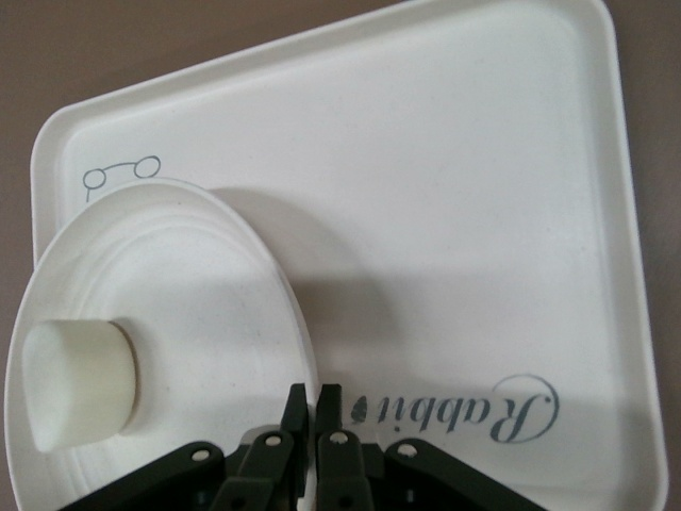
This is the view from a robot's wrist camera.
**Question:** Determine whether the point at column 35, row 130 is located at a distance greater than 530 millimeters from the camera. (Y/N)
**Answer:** N

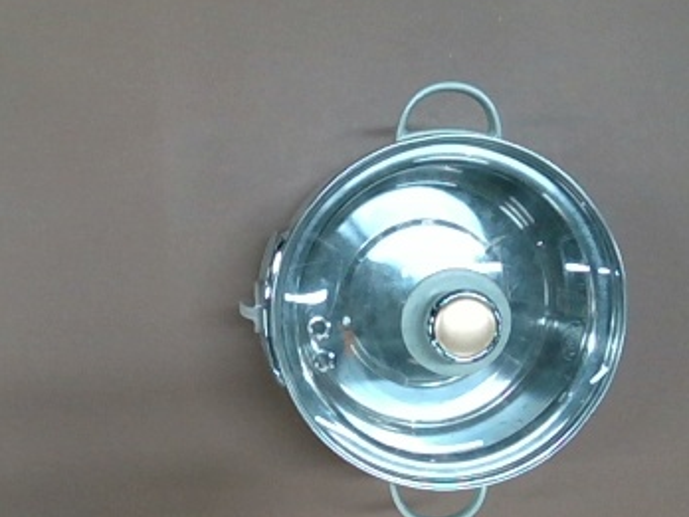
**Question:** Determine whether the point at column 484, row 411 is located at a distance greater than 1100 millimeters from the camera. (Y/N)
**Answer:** N

